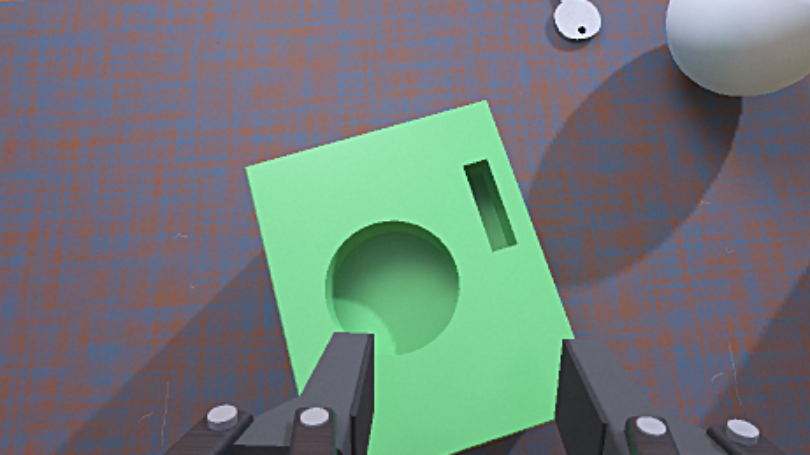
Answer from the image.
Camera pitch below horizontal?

75 deg

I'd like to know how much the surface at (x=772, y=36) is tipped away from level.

51 deg

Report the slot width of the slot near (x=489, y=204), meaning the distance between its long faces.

0.8 centimeters

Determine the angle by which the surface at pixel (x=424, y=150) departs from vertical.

90 deg

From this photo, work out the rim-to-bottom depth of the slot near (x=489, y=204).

1.4 centimeters

